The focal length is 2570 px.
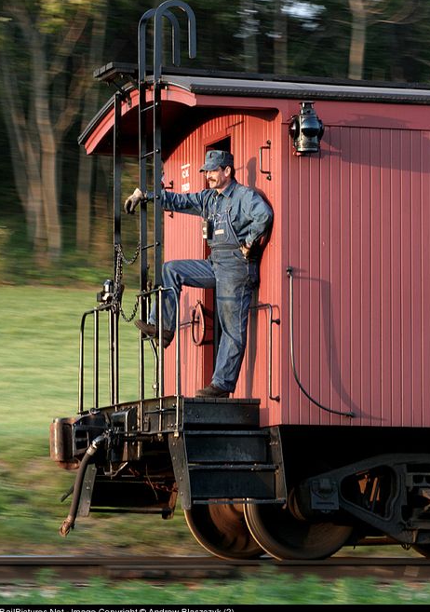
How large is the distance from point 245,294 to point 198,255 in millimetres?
3139

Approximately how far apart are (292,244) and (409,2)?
51646 mm

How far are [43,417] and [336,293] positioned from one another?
14.7m

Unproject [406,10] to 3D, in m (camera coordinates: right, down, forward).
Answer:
(5.21, -8.04, 69.86)

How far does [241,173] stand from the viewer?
20.4m

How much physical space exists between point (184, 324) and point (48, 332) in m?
23.9

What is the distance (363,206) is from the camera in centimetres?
1938

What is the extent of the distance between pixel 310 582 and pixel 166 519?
718cm

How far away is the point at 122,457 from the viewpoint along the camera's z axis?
19.7 metres

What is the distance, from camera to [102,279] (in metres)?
56.4

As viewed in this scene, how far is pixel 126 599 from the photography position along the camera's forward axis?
47.3 ft

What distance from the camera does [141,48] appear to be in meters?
20.1

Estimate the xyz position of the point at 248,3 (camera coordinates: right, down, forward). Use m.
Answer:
(0.91, -8.14, 69.02)

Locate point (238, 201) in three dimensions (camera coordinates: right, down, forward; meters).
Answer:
(0.18, -0.80, 19.59)

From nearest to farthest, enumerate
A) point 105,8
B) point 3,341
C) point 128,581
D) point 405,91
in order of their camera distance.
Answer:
point 128,581 < point 405,91 < point 3,341 < point 105,8

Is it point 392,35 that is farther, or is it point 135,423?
point 392,35

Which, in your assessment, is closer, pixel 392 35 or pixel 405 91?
pixel 405 91

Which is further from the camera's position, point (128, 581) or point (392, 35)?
point (392, 35)

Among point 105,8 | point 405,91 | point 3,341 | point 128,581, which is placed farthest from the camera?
point 105,8

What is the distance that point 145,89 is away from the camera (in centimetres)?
2049

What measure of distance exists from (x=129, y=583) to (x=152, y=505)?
17.4ft

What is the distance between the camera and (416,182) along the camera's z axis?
64.4 ft

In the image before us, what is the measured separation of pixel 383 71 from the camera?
71.9 m
